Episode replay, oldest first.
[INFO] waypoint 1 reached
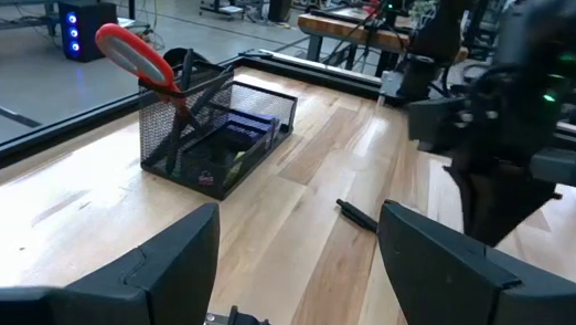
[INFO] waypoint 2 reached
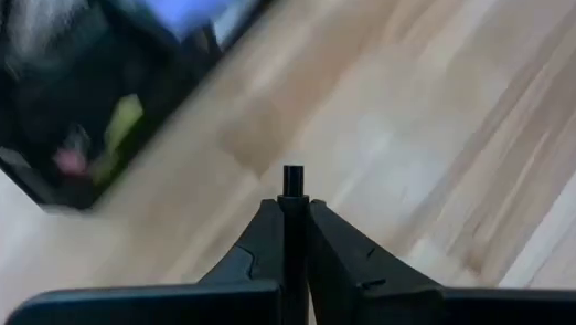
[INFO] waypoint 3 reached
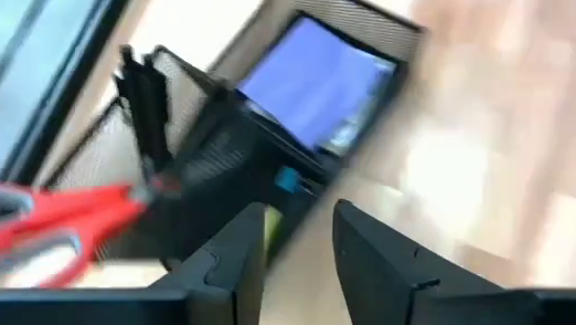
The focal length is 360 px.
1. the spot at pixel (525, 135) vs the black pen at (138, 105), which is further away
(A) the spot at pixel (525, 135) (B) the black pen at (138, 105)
A
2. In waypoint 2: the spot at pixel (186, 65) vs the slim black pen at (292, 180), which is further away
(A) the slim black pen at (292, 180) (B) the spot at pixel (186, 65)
B
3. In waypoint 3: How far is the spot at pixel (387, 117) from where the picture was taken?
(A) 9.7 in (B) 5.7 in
A
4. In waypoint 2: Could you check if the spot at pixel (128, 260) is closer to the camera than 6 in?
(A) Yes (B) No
B
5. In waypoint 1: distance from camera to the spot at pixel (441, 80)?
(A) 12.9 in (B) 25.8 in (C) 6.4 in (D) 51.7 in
B
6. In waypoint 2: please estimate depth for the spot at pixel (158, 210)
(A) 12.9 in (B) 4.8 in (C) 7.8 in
C
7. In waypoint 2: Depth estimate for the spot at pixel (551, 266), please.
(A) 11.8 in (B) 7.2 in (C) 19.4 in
B
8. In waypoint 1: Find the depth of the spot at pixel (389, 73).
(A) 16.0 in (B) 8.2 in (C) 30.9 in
C
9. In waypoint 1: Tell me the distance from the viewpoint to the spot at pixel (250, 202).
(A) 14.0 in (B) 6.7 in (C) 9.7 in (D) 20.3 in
A
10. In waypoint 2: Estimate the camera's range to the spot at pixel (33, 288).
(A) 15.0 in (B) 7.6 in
B
